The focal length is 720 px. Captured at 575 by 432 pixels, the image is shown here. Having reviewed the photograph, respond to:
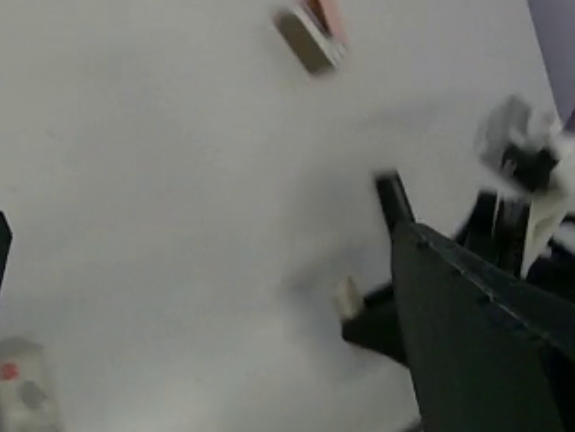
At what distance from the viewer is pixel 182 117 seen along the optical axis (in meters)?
0.472

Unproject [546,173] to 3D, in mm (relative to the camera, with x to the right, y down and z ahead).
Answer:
(126, -22, 358)

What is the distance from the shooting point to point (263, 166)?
0.517 metres

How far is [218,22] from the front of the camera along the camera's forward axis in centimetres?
50.2

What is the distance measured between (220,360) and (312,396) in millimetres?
87

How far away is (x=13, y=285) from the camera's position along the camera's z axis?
0.384 metres

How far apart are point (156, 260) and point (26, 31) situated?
0.527 ft

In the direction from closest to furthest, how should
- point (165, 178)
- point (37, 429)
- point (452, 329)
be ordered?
point (452, 329), point (37, 429), point (165, 178)

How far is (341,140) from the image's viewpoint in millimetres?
575

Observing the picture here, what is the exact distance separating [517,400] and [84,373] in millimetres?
355

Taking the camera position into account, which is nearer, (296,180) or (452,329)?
(452,329)

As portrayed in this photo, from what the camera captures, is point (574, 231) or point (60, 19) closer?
point (60, 19)

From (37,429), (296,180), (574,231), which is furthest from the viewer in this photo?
(574,231)

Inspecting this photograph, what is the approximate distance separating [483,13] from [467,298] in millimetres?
697

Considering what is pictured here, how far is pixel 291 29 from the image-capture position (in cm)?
53.4

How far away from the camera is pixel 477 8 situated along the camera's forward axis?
2.424 ft

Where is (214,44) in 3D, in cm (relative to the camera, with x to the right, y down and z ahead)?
(-5.2, -12.3, 49.9)

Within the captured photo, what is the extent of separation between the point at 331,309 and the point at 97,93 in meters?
0.238

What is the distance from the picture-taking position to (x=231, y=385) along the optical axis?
1.562 ft

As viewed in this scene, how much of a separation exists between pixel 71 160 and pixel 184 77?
10.5cm

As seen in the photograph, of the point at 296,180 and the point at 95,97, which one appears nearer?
the point at 95,97

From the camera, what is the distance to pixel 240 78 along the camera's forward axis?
0.511m

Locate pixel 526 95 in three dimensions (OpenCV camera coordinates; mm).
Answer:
(256, -131, 781)
